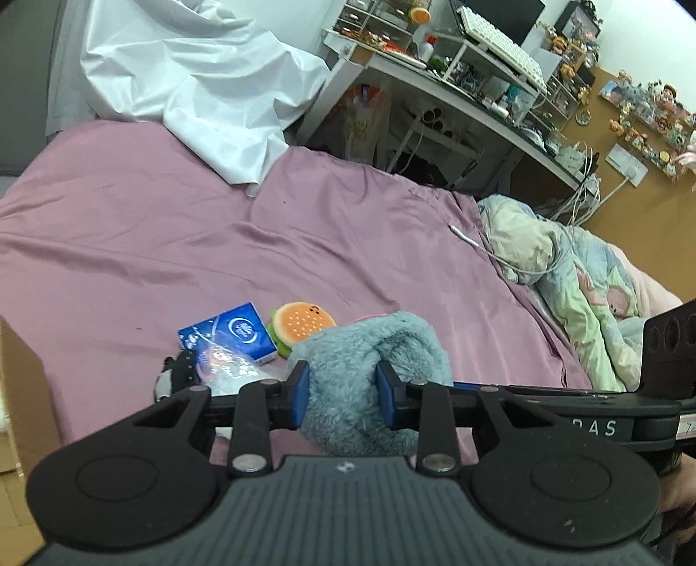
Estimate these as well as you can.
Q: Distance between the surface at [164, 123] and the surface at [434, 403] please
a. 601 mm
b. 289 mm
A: a
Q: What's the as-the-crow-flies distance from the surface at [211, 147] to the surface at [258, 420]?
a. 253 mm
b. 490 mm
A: b
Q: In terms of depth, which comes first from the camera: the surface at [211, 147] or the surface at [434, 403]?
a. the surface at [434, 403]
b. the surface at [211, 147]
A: a
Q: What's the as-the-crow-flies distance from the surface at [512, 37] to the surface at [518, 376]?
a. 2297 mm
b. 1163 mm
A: b
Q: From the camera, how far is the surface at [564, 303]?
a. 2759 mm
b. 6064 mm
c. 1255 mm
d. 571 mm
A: d
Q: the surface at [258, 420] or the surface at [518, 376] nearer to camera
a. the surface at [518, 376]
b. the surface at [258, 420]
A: b
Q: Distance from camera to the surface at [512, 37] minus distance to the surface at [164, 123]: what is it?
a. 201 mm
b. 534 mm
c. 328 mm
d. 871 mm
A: c
